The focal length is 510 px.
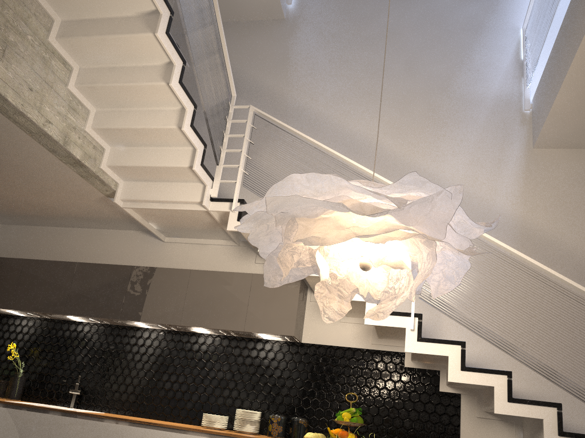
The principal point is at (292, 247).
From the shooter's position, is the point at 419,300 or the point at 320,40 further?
the point at 320,40

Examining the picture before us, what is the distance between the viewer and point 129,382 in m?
4.79

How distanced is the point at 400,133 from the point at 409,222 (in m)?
3.61

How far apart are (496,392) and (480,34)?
3.84 m

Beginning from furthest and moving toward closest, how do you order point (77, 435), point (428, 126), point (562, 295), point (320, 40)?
point (320, 40) > point (428, 126) > point (77, 435) > point (562, 295)

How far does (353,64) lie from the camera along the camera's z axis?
553 centimetres

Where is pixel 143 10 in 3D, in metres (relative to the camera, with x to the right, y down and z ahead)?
(-1.00, -1.59, 3.40)

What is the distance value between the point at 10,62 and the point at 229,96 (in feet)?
5.76

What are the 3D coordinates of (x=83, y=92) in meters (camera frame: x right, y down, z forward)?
(-1.57, -1.16, 3.80)

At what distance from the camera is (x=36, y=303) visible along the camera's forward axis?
4899mm

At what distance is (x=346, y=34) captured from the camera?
5.69 meters

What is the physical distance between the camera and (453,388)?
4.19 metres

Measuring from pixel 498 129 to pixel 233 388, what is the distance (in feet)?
11.6

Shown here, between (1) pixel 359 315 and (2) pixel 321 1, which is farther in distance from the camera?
(2) pixel 321 1

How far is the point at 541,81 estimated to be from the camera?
457 cm

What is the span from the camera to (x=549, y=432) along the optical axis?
10.5 feet

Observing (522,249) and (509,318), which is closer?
(509,318)

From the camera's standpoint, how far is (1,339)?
17.2ft

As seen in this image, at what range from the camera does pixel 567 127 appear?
14.5 feet

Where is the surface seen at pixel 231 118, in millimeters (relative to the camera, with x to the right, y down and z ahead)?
(-540, -1131, 4448)

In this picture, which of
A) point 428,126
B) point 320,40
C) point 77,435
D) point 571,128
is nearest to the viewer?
point 77,435

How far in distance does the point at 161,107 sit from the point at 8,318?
305cm

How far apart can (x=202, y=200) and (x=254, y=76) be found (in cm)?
221
